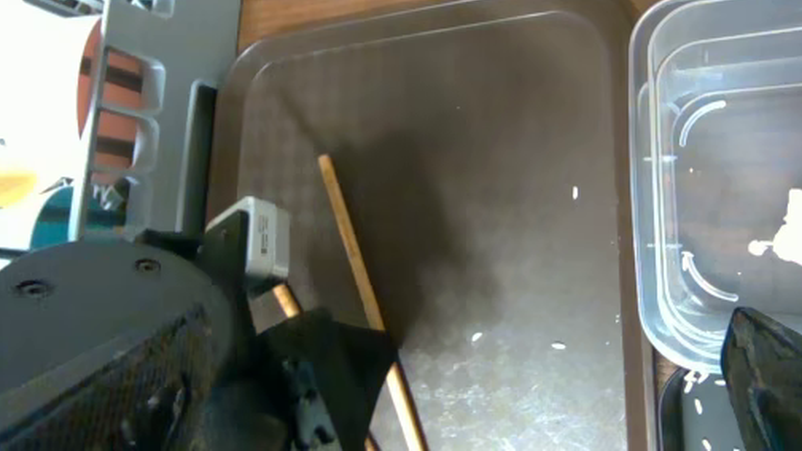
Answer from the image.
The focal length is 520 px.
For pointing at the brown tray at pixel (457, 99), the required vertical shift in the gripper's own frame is down.
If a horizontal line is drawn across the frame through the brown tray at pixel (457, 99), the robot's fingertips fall below it.
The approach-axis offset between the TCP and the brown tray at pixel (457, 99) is 9.6 inches.
